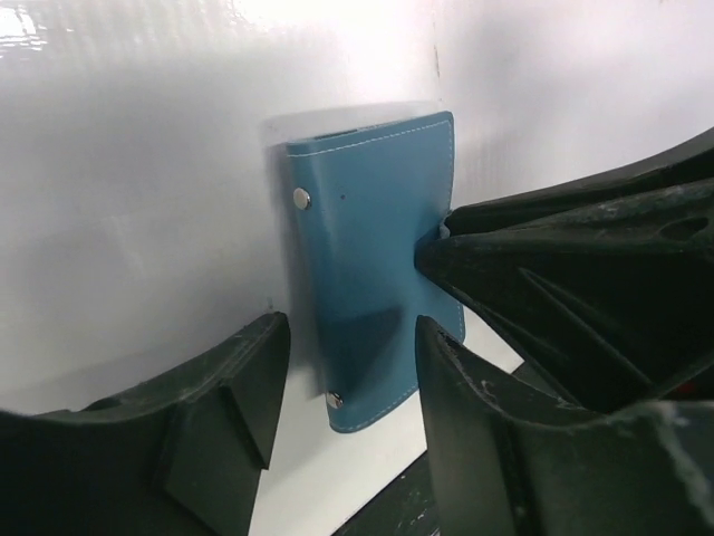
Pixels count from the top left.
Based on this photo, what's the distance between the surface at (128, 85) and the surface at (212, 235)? My estimate is 0.044 m.
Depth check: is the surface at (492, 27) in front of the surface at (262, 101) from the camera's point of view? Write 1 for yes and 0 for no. 0
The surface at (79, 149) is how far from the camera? The surface at (79, 149) sits about 0.103 m away.
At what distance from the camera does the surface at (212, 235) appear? Approximately 0.130 m.
